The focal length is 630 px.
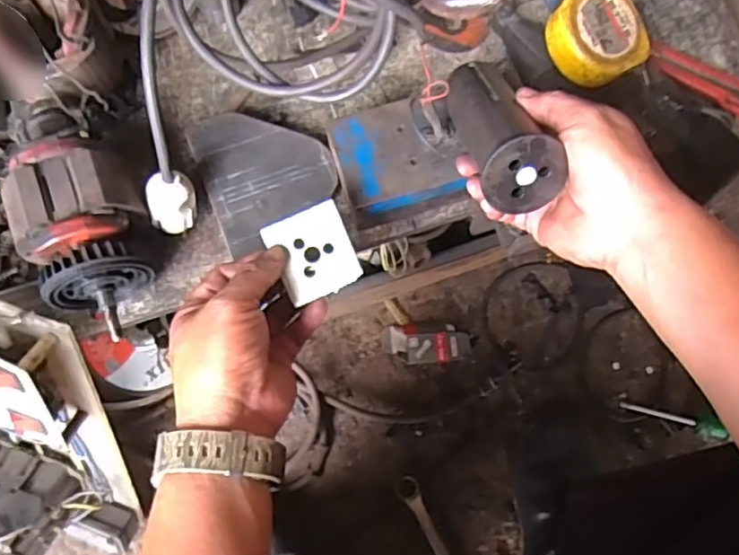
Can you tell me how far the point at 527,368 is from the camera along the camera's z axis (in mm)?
801

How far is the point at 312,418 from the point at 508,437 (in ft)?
0.79

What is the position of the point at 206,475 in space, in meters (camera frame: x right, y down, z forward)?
(-0.089, 0.108, 0.347)

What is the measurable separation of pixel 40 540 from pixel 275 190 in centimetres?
41.8

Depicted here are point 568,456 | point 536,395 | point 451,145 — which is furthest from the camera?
point 536,395

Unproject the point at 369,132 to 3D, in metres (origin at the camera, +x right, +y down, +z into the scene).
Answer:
(0.001, -0.114, 0.502)

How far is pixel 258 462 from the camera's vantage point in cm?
36.0

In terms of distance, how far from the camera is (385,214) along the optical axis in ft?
1.66

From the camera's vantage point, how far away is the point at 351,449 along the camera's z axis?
2.509 ft

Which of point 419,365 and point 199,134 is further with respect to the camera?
point 419,365

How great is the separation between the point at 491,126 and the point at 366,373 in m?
0.44

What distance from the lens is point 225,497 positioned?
34.5 cm

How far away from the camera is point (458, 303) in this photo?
0.82m

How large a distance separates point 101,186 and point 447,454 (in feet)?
1.65

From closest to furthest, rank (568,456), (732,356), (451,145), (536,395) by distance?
(732,356), (451,145), (568,456), (536,395)

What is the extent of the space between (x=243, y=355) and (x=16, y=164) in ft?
0.75

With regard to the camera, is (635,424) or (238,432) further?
(635,424)

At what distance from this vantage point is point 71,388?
536 mm

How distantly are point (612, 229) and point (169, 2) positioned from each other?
328 mm

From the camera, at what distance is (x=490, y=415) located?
77.3 cm

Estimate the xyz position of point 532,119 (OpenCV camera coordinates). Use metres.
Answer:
(0.106, -0.102, 0.411)

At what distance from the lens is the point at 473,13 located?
1.922 ft

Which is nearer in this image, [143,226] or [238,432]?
[238,432]
